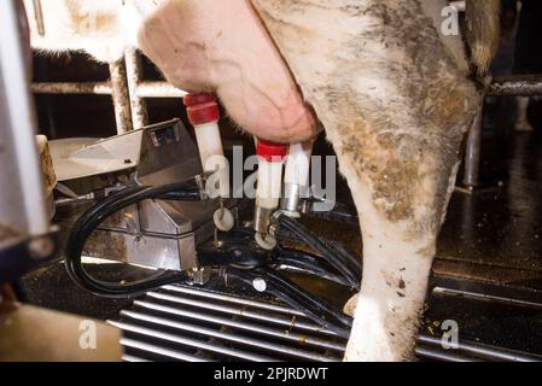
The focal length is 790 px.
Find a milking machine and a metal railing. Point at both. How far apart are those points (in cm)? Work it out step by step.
Milking machine: at (205, 218), depth ≈ 207.8 cm
Metal railing: at (120, 91), depth ≈ 258.5 cm
Gap in the image plane ≈ 51.6 cm
Depth gap = 258.5 - 207.8 = 50.7 cm
Total distance = √(gap in the image plane² + depth gap²) = √(51.6² + 50.7²) = 72.3 cm
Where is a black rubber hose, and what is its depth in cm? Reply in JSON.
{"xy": [100, 217], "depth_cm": 186.8}
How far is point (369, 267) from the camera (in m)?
1.673
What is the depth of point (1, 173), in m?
1.196
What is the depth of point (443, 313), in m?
2.043
